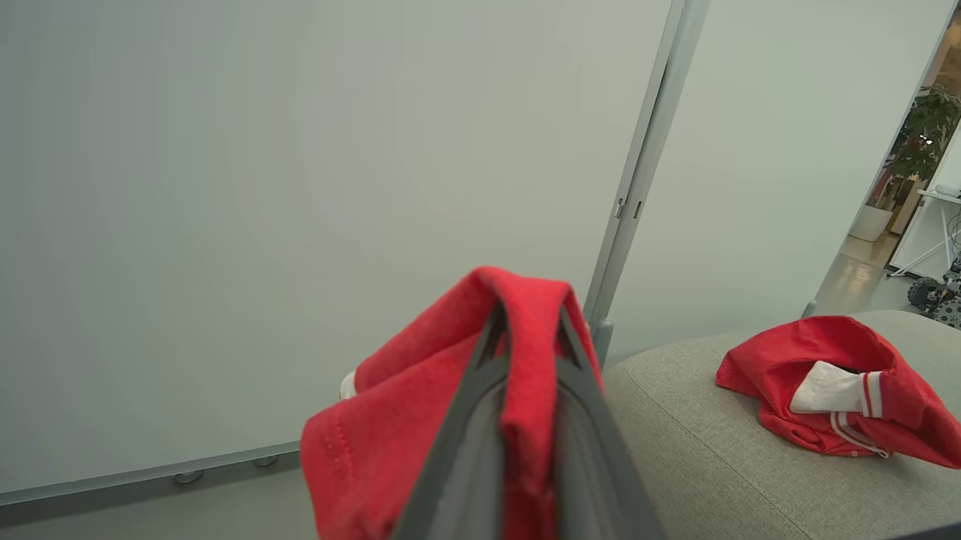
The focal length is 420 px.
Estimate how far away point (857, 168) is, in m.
1.140
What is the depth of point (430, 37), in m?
0.485
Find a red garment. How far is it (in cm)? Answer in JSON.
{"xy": [898, 419], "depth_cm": 38.4}
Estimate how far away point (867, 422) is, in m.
0.399
